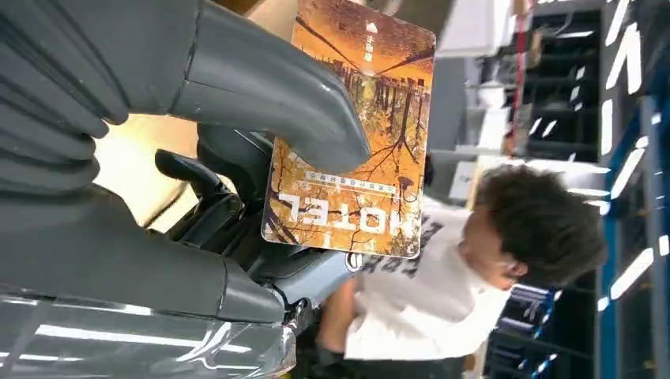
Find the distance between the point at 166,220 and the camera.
Looks like 42.7 centimeters.
